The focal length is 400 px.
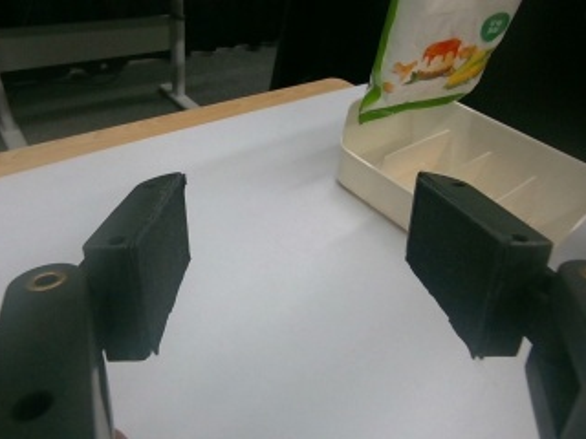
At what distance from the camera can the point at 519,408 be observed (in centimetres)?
28.7

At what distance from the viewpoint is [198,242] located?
35.6 cm

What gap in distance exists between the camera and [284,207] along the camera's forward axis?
1.362 ft

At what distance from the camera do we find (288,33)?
1.482 m

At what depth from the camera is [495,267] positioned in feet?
0.259

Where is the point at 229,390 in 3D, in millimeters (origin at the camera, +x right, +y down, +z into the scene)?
(-42, 113, 259)

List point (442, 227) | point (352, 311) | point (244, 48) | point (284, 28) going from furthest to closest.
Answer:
point (244, 48), point (284, 28), point (352, 311), point (442, 227)

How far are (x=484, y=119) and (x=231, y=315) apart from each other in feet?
1.123

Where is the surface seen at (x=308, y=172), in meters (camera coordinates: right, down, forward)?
(0.018, -0.055, 0.474)

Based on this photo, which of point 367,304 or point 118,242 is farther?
point 367,304

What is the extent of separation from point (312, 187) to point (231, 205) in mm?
100

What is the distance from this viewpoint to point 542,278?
7.9 centimetres

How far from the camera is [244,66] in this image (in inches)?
96.04

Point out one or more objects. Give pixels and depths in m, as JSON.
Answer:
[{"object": "tray", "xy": [530, 169], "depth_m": 0.423}]

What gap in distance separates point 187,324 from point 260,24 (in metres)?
2.700

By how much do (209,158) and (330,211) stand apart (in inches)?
6.13

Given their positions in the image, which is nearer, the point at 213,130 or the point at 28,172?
the point at 28,172

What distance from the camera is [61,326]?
5.9 centimetres
